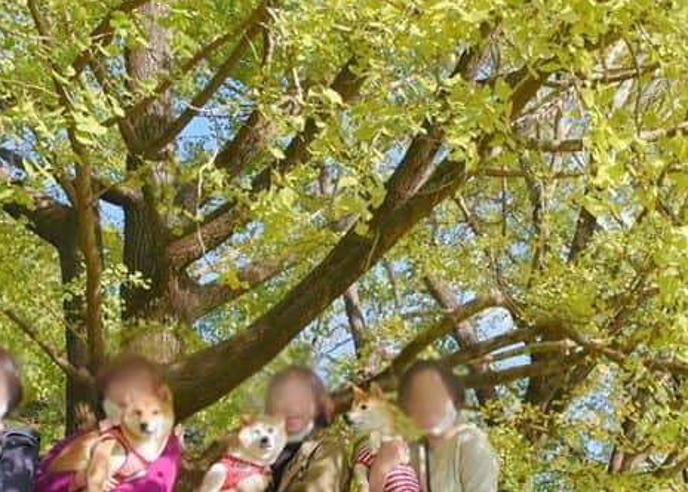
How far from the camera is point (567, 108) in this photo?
37.3ft

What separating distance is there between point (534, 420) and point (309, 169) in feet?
18.6

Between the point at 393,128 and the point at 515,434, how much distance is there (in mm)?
5435

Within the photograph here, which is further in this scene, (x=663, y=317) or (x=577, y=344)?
(x=577, y=344)

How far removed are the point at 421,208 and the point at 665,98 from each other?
1588mm

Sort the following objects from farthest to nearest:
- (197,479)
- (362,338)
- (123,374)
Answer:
(362,338)
(197,479)
(123,374)

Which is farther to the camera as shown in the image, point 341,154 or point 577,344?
point 577,344

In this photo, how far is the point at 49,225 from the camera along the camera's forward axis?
36.8 feet

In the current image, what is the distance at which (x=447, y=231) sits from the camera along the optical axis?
48.0 feet

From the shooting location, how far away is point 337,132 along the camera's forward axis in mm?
7315

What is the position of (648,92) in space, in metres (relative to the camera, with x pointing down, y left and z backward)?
(-1.27, -2.52, -11.04)

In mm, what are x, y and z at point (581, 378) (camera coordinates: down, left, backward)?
(1400, -2520, -13987)

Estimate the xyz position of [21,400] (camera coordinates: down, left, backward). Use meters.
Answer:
(0.68, 1.40, -6.00)

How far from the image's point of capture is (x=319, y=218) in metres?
10.5

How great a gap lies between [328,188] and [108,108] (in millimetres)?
5348

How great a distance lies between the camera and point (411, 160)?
7.63 m

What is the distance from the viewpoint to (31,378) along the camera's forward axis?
43.7ft

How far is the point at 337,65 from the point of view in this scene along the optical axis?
26.6ft

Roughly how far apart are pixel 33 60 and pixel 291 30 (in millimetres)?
1357

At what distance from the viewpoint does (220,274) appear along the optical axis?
1018 centimetres

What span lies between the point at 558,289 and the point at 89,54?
392cm

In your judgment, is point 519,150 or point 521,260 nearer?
point 519,150

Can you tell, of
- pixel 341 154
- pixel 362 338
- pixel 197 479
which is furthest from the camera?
pixel 362 338
